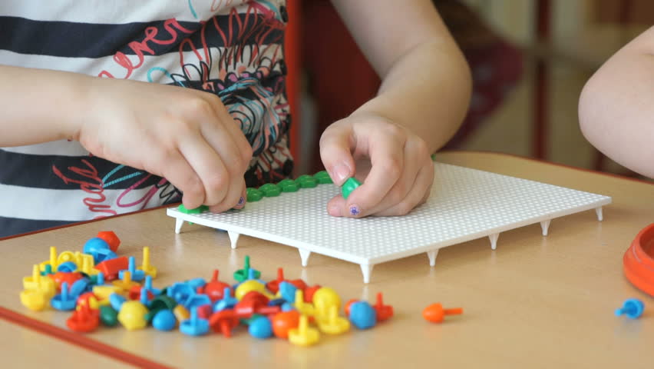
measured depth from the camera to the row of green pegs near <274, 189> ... 0.801 metres
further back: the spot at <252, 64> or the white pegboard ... the spot at <252, 64>
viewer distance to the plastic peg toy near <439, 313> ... 0.615 metres
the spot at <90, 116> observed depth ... 0.736 metres
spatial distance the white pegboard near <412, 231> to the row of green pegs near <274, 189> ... 0.122 metres
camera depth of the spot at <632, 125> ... 0.779 metres
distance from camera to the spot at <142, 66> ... 0.871 metres
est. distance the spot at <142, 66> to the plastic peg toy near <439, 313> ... 0.351 metres
